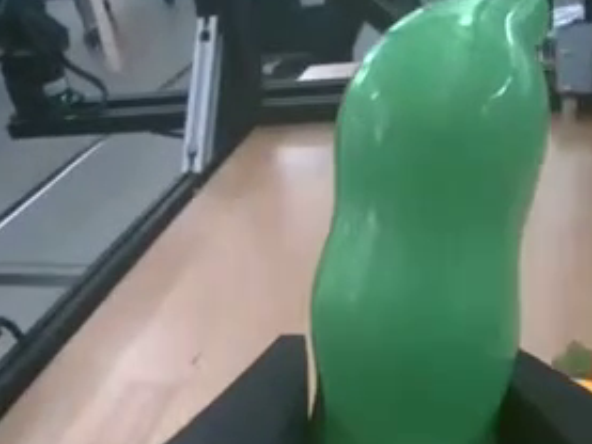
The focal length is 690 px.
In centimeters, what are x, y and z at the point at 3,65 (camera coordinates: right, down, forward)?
(-30.9, -16.5, 76.2)

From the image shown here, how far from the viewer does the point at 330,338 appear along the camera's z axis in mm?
88

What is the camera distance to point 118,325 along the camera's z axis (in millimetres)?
438

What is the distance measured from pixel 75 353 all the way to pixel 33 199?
8.826 feet

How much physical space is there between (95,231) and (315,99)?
6.429 ft

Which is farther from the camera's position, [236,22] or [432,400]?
[236,22]

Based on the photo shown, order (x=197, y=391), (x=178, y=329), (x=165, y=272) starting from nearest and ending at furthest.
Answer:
(x=197, y=391)
(x=178, y=329)
(x=165, y=272)

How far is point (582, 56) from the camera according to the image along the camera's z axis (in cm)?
63.3

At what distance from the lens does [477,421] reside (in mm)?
85

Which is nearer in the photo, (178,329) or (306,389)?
(306,389)

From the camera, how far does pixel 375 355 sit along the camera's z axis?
84mm

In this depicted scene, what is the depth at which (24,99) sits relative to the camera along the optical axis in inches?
30.67

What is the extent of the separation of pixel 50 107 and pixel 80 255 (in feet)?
5.495

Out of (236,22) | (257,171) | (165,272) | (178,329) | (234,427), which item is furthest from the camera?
(236,22)

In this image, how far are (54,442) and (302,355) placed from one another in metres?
0.298

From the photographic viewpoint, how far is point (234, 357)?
38.6 centimetres

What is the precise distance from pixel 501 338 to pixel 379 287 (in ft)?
0.054

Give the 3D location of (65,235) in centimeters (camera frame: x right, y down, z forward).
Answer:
(-82.9, 5.4, 253.9)

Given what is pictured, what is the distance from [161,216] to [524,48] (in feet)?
1.617

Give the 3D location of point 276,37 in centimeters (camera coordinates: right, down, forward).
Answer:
(-1.8, -18.1, 70.2)

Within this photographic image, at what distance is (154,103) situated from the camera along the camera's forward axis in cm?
76.7

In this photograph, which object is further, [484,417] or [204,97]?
[204,97]

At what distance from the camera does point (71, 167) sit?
3186mm
